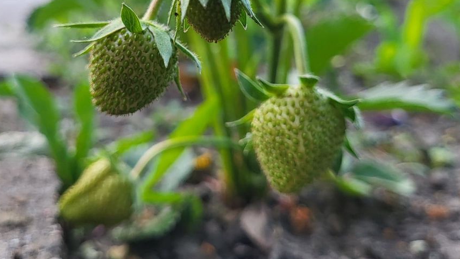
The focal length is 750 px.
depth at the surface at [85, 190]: 222 mm
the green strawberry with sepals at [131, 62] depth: 167 mm
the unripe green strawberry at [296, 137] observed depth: 177 mm
